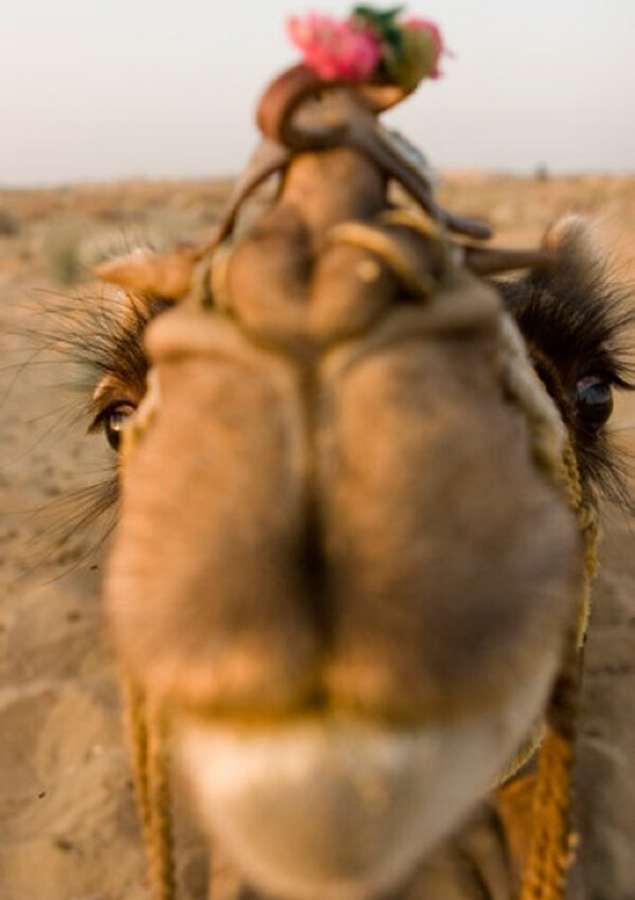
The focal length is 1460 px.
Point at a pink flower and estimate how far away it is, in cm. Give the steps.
Location: (336, 47)
Endpoints: (287, 25), (377, 64)
Apparent size = √((377 − 287)² + (64 − 25)²) = 98 px
Real size ≈ 8.0 cm
Depth = focal length × real size ÷ apparent size = 1460 × 8.0 ÷ 98 = 119.2 cm
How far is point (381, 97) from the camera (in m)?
1.269
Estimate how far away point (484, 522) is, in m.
1.046
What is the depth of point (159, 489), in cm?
108.0
